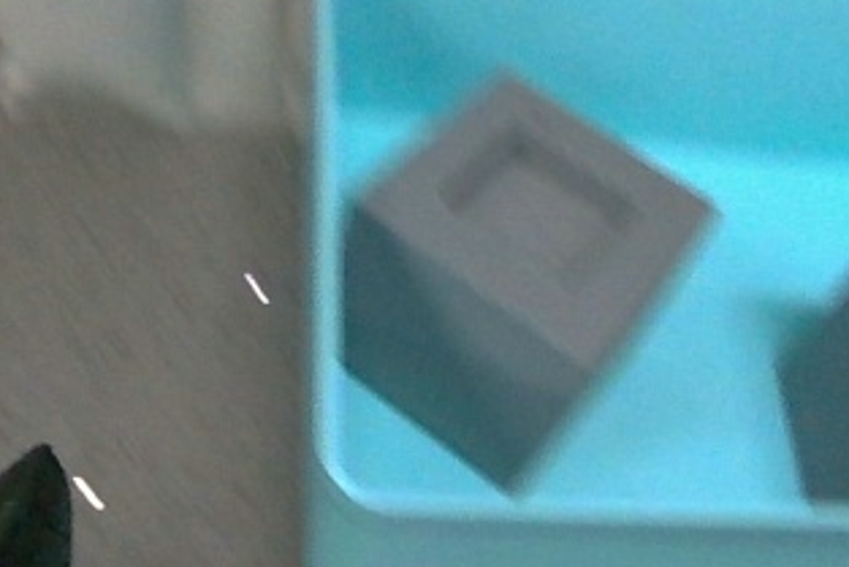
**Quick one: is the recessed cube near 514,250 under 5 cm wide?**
no

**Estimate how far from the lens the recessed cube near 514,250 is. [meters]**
0.328

